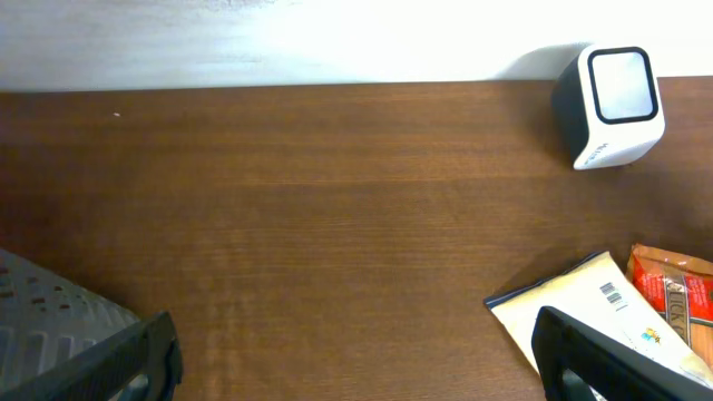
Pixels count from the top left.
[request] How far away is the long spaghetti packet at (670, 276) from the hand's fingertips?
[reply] Approximately 16.4 inches.
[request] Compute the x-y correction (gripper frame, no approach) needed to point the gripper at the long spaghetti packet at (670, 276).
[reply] 12.4 inches right, 6.1 inches down.
